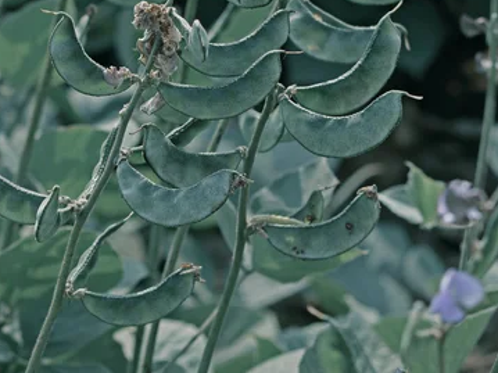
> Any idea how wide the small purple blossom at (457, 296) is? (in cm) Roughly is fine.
2
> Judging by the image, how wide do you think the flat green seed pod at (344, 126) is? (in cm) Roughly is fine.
2
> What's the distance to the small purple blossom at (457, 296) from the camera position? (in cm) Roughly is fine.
84
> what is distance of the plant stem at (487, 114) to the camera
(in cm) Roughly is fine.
115
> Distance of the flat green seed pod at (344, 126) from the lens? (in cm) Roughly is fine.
88
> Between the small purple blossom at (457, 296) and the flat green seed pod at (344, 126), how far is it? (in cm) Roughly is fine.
9
